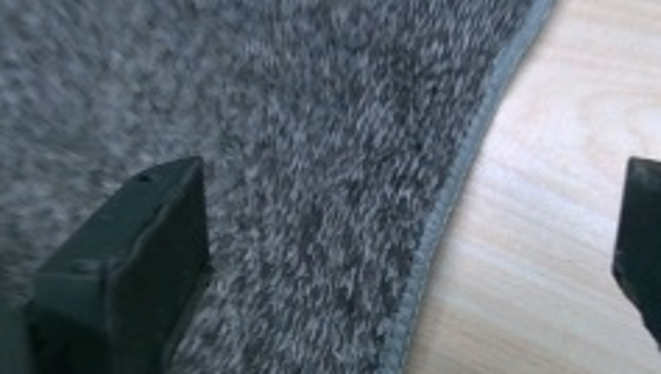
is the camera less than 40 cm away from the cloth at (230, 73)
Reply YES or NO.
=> YES
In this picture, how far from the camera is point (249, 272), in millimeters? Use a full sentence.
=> The camera is separated from point (249, 272) by 168 mm.
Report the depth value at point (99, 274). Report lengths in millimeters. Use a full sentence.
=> Point (99, 274) appears at a camera distance of 68 mm.
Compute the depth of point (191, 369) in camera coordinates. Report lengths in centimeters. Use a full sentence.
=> Relative to the camera, point (191, 369) sits at a depth of 15.9 cm.
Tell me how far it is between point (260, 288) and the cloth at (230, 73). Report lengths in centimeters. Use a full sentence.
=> The actual distance between point (260, 288) and the cloth at (230, 73) is close to 7.3 cm.
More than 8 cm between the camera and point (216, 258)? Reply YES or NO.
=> YES
